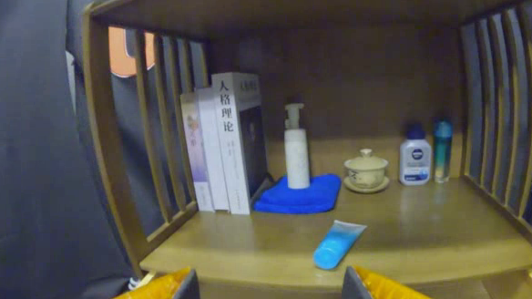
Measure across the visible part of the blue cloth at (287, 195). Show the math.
Physical span ≈ 13.4 cm
Endpoints: (260, 197), (337, 192)
Apparent span = √((337 - 260)² + (197 - 192)²) = 77 px
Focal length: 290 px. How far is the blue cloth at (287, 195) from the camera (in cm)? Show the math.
Depth = focal length · physical span / apparent span = 290 · 13.4 / 77 = 50.5 cm
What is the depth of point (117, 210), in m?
0.314
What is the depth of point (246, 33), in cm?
52.8
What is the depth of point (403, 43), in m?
0.493
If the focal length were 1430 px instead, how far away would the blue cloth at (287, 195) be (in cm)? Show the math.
Depth = focal length · physical span / apparent span = 1430 · 13.4 / 77 = 248.9 cm
